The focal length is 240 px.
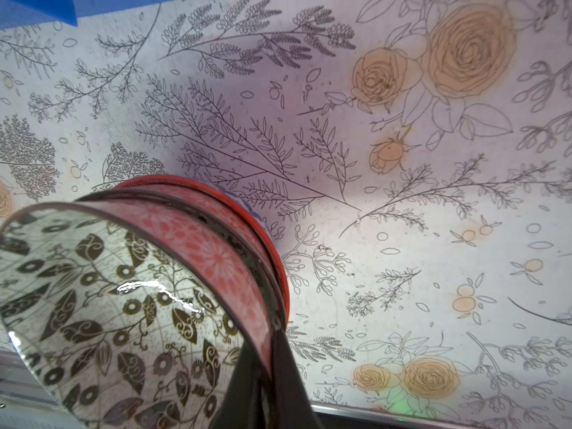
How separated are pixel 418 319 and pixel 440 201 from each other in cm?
8.1

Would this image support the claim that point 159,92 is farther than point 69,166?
No

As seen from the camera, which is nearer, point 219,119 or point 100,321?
point 100,321

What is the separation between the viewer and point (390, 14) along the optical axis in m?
0.123

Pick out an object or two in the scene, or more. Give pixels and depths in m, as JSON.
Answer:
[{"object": "black-white bowl", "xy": [105, 307], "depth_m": 0.122}]

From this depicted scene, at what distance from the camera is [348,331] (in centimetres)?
19.0

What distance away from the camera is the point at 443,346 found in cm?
18.3

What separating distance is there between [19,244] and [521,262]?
0.820 ft

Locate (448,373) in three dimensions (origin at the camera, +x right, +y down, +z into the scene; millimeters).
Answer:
(118, 109, 190)

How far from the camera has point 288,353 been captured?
81mm

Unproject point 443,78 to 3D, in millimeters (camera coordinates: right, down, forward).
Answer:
(80, -66, 130)

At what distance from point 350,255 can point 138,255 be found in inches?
5.14

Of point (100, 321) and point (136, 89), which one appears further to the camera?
point (136, 89)

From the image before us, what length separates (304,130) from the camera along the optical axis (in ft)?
0.479

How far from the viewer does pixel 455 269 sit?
0.535ft

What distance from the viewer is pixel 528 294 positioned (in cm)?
16.3

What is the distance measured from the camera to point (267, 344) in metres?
0.076

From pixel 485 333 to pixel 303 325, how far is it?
0.400 ft
